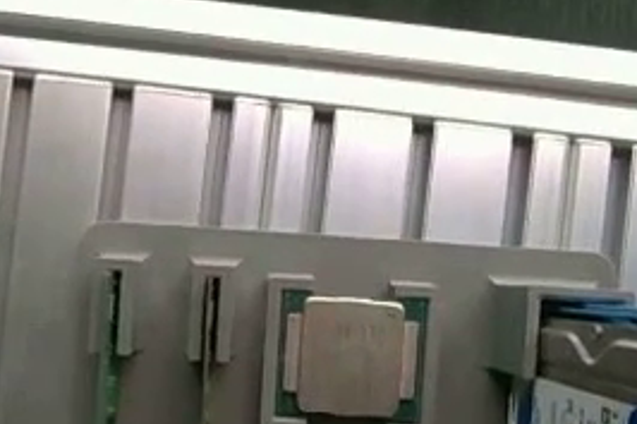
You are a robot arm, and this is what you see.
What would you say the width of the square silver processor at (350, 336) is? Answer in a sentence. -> The width across the square silver processor at (350, 336) works out to 3.7 cm.
